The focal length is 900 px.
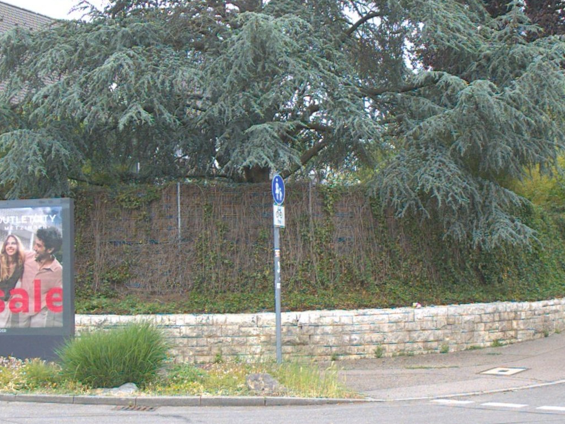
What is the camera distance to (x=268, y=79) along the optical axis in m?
15.5

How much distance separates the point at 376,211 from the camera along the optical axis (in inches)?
699

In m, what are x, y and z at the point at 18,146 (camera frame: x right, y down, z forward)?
(-4.51, -1.07, 15.25)

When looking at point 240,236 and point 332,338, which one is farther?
point 240,236

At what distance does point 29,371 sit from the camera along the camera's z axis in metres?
11.7

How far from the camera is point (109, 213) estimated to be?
1722 centimetres

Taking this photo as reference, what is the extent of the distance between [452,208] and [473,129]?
1.47 m

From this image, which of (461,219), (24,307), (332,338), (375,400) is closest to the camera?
(375,400)

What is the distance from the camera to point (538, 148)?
1796 cm

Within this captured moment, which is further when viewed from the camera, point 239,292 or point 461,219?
point 461,219

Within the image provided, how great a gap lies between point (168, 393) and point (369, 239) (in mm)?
7343

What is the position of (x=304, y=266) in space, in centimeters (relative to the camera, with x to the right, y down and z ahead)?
(42, 99, 1717)

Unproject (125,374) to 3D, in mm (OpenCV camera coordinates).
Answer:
(-2020, 2004, 11465)

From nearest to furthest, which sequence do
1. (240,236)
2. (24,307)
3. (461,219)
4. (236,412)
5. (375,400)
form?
1. (236,412)
2. (375,400)
3. (24,307)
4. (240,236)
5. (461,219)

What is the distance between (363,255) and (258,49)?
15.5 ft

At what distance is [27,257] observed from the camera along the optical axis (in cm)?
1323

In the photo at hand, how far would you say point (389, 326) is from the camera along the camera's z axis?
1647cm

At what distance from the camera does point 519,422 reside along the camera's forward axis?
9.15 m

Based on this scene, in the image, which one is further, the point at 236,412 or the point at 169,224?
the point at 169,224

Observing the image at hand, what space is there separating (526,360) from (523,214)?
6.82m

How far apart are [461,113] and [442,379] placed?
17.8ft

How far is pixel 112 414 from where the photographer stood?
9.82 metres

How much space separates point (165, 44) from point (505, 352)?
323 inches
